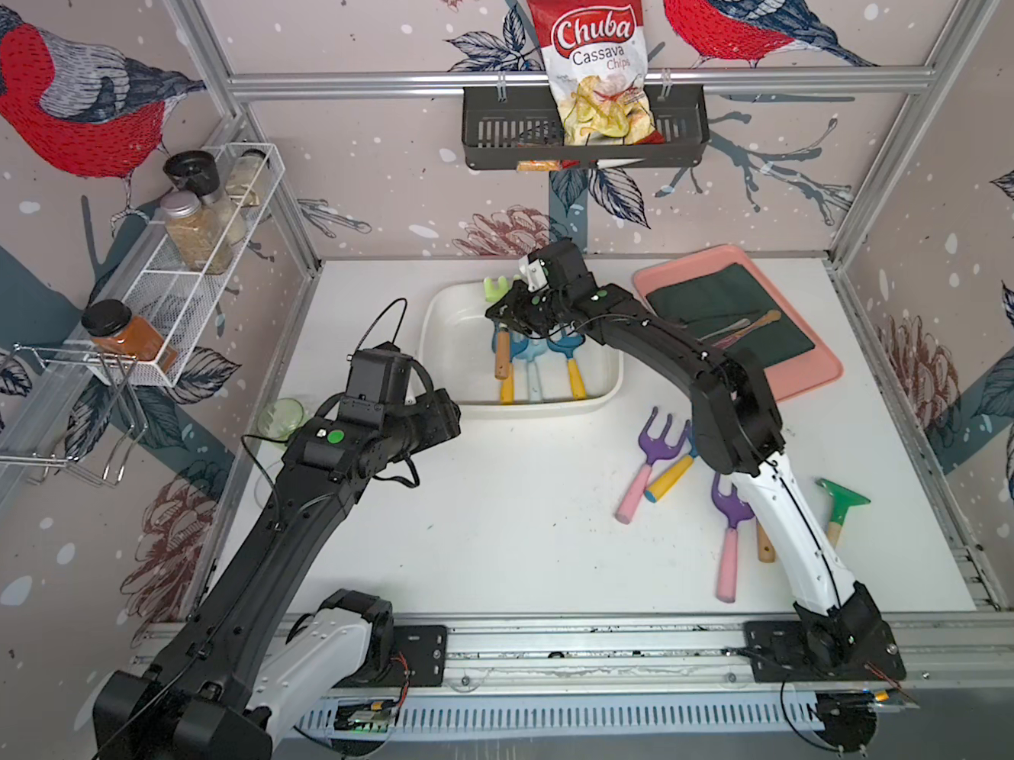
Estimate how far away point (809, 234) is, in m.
1.254
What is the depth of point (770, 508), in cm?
64.8
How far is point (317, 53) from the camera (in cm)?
93.0
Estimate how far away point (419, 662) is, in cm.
73.9
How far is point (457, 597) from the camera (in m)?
0.818
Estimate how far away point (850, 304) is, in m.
1.197
